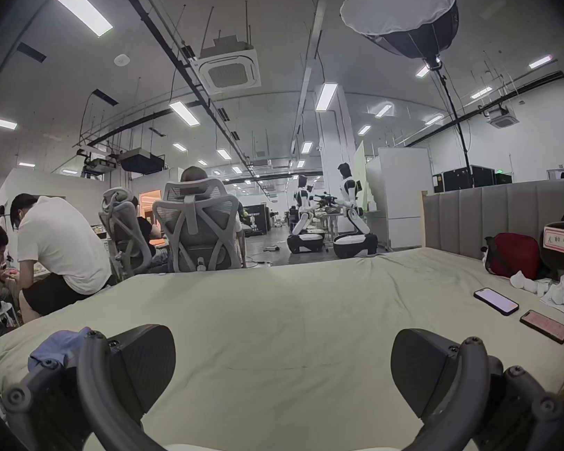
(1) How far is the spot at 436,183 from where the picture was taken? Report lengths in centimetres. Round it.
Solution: about 367 cm
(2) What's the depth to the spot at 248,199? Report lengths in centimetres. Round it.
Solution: about 774 cm
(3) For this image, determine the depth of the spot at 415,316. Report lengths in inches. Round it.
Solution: about 15 in
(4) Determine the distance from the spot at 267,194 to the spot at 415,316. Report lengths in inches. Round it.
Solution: about 296 in
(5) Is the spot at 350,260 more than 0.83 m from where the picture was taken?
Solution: yes
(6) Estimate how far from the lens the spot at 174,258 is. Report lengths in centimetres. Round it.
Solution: about 118 cm
